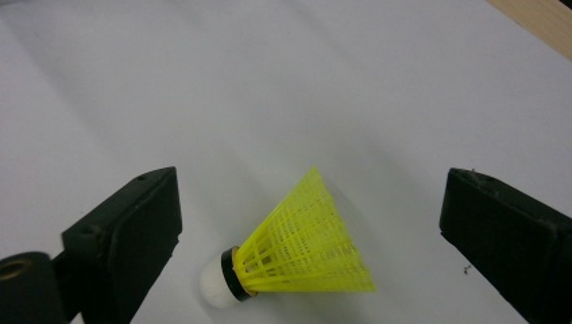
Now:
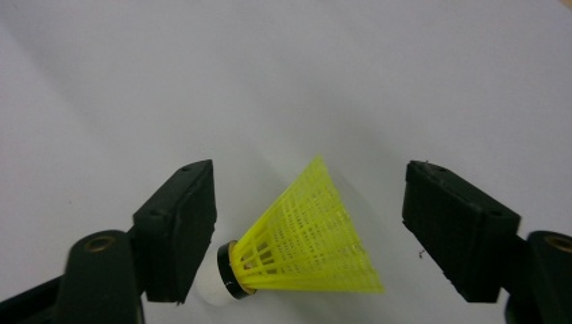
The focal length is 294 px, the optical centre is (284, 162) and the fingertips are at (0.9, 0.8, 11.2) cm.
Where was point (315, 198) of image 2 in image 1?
[312, 205]
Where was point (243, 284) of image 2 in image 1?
[245, 286]
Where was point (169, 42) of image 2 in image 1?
[174, 65]
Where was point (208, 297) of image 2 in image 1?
[212, 300]
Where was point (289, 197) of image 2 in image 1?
[287, 204]
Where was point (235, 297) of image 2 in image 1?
[238, 299]
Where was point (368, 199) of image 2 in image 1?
[363, 210]
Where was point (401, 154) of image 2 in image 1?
[398, 168]
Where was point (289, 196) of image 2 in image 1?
[287, 203]
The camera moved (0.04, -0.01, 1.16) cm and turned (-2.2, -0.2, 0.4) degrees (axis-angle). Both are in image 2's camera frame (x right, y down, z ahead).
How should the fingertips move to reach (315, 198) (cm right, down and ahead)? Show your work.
Match in image 1: (312, 205)
Lens distortion: small
Corrected for the turn = (312, 205) rotated by (2.2, 0.2, -0.4) degrees = (313, 193)
Shift in y = 193 − 198 = -5 px, too small to triangulate
Estimated depth ≈ 11.0 cm
Right of the camera = (x − centre x) × depth ÷ focal length = (315 − 284) × 11.0 ÷ 294 = 1.2 cm
Down from the camera = (y − centre y) × depth ÷ focal length = (198 − 162) × 11.0 ÷ 294 = 1.3 cm
From the fingertips = (right, down, depth) − fingertips = (1.2, 1.3, 11.0) − (0.9, 0.8, 11.2) = (0.3, 0.5, -0.2) cm
Would the fingertips close on that exact spot? yes
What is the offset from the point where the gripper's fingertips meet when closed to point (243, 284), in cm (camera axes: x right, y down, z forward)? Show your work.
Match in image 1: (245, 286)
Lens distortion: small
Corrected for the turn = (245, 286) rotated by (2.2, 0.2, -0.4) degrees = (247, 273)
Shift in y = 273 − 284 = -11 px
Pixels from centre = 273 − 162 = 111 px
Depth = (focal length × move down − pixels from centre × move ahead) ÷ shift = (294 × (-0.01) − 111 × 1.16) ÷ (-11) = (-2.94 − 128.76) ÷ (-11) = -131.7 ÷ (-11) = 12.0 cm
Right of the camera = (x − centre x) × depth ÷ focal length = (243 − 284) × 12.0 ÷ 294 = -1.7 cm
Down from the camera = (y − centre y) × depth ÷ focal length = (284 − 162) × 12.0 ÷ 294 = 5.0 cm
From the fingertips = (right, down, depth) − fingertips = (-1.7, 5.0, 12.0) − (0.9, 0.8, 11.2) = (-2.6, 4.2, 0.8) cm
Would the fingertips close on that exact spot? no
